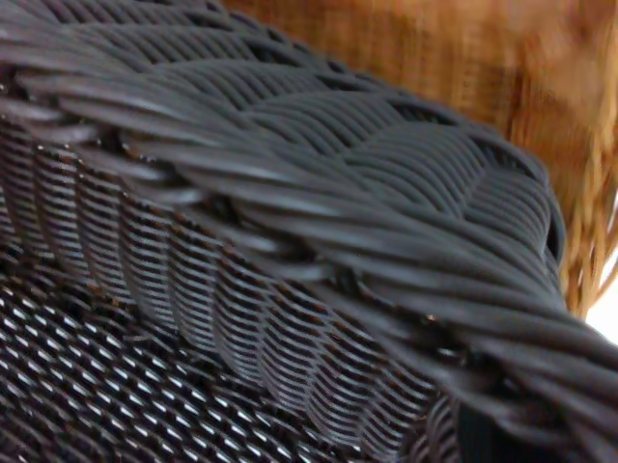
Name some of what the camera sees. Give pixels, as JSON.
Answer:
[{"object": "brown basket", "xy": [464, 59]}]

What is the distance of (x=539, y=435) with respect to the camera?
0.304 ft

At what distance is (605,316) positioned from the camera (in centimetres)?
29.7
